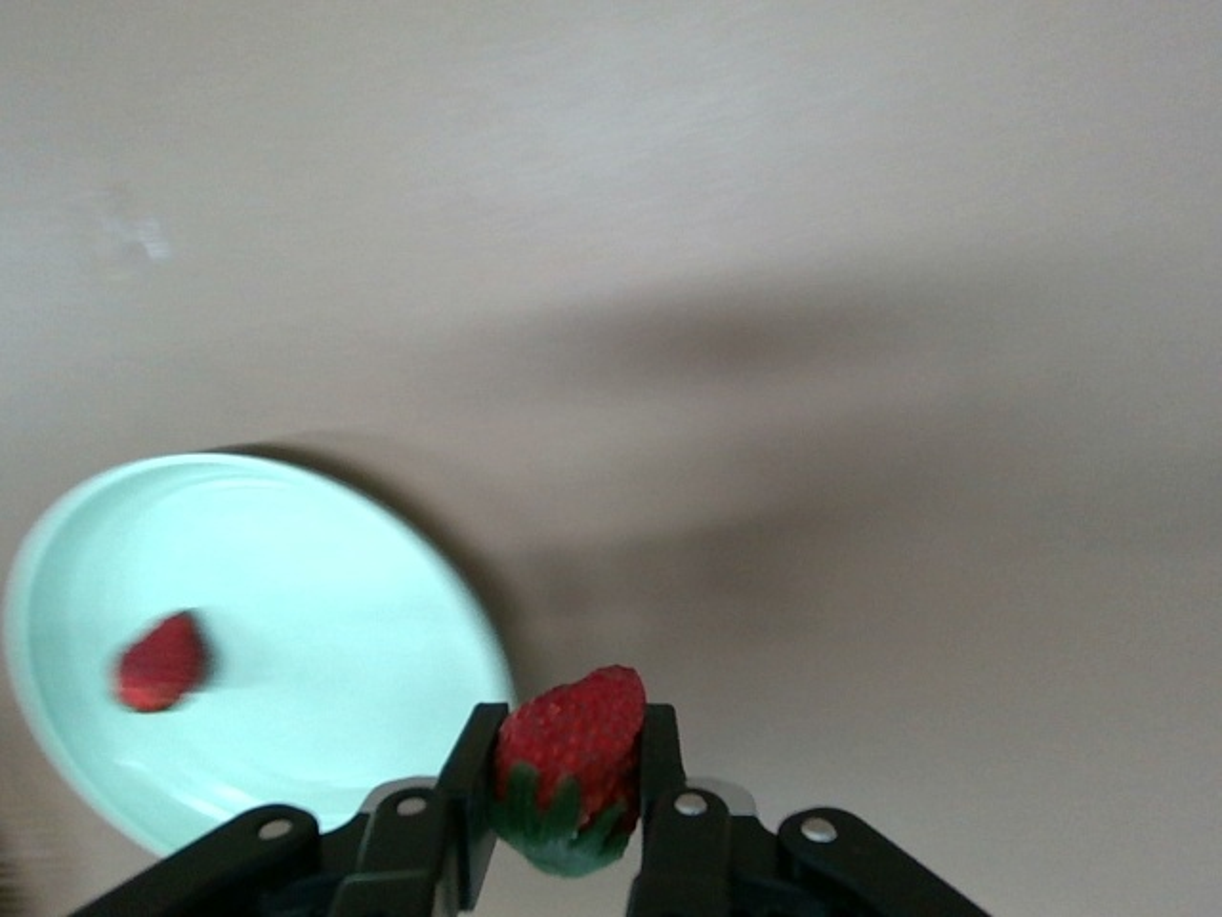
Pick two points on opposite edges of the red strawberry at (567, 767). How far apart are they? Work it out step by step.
Actual span: about 3.4 cm
Edges: (561, 873), (572, 684)
Span in pixels = sqrt((572 - 561)^2 + (873 - 684)^2) = 189 px
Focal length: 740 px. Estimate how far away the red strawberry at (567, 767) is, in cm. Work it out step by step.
Distance = focal length * actual span / span in pixels = 740 * 3.4 / 189 = 13.3 cm
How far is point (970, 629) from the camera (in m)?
0.27
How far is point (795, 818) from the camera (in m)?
0.11
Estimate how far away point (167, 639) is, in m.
0.29
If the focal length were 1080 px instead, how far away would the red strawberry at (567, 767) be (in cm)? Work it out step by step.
Distance = focal length * actual span / span in pixels = 1080 * 3.4 / 189 = 19.4 cm
